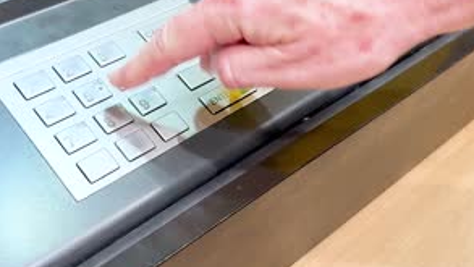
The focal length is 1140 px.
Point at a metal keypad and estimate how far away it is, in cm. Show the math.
Position in the image: (102, 110)
Edges: (8, 107), (267, 91)
Size in pixels = √((267 − 8)² + (107 − 91)²) = 259 px
Real size ≈ 14.0 cm
Depth = focal length × real size ÷ size in pixels = 1140 × 14.0 ÷ 259 = 61.6 cm
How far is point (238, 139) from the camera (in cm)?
61.7
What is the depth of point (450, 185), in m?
0.75
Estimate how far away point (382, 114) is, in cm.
66.8
